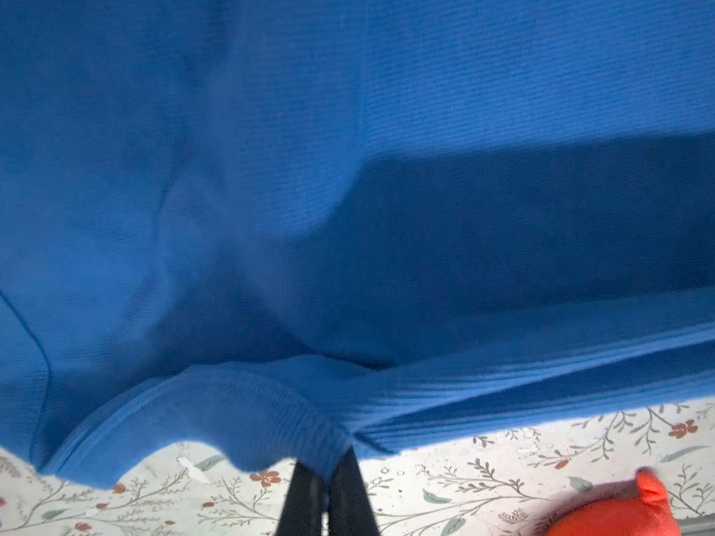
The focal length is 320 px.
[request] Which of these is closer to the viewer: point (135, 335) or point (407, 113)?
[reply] Point (407, 113).
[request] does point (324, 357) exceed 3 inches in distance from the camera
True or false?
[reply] True.
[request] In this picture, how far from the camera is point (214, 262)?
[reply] About 5.0 inches.
